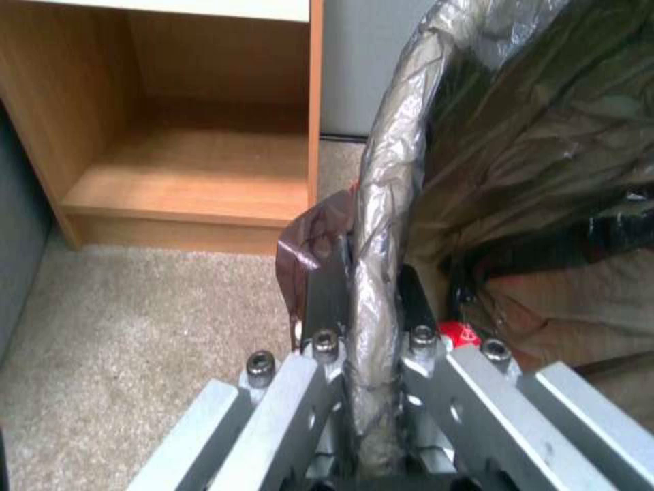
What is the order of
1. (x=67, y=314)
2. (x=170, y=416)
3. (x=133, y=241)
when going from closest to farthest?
(x=170, y=416)
(x=67, y=314)
(x=133, y=241)

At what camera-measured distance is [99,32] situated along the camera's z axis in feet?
1.819

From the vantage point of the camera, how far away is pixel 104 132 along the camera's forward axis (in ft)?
1.879

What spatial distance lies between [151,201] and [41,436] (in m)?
0.254

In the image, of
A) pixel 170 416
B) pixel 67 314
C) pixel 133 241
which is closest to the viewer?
pixel 170 416

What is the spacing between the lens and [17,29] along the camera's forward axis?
412 millimetres

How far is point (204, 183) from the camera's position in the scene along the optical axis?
1.764 ft

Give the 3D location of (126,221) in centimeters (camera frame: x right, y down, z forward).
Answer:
(-30.5, -3.2, 50.6)

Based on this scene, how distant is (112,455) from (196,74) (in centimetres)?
54.1

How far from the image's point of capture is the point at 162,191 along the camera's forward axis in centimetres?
51.8

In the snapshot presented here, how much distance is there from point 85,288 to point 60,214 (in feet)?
0.301

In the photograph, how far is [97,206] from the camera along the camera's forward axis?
486 mm

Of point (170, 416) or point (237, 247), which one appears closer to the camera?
point (170, 416)

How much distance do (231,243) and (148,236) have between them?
130 millimetres

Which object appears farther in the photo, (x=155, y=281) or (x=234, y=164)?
(x=234, y=164)

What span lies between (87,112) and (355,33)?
47.3 cm

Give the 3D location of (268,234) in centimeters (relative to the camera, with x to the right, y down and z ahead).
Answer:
(-9.3, -1.8, 52.4)

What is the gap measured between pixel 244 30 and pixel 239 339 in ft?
1.471

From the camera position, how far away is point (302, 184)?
554 millimetres

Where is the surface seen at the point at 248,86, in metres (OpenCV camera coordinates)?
(-0.164, -0.252, 0.693)

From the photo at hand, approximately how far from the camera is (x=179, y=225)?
0.512 m

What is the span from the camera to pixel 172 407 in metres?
0.386

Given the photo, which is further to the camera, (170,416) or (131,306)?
(131,306)
